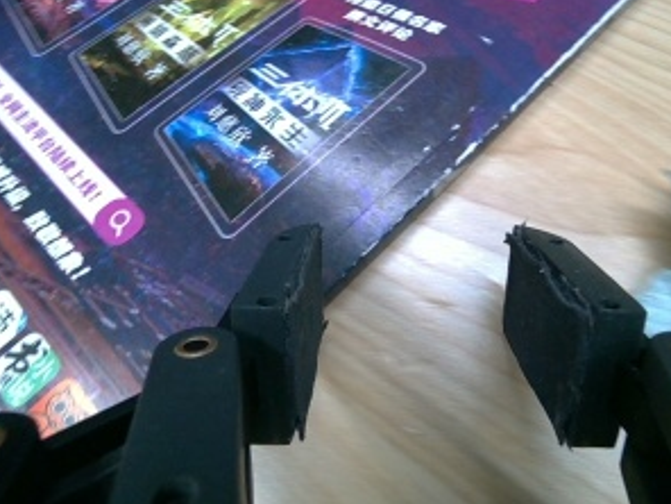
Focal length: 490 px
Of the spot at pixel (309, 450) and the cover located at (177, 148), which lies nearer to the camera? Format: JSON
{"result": "spot at pixel (309, 450)"}
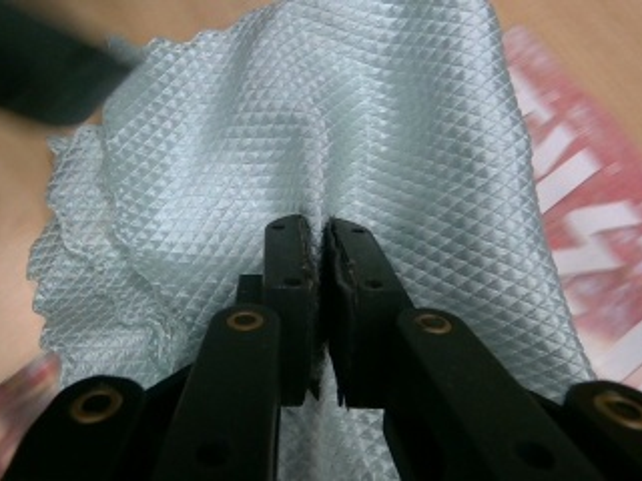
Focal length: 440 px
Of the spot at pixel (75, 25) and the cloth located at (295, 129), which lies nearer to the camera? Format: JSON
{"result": "cloth located at (295, 129)"}
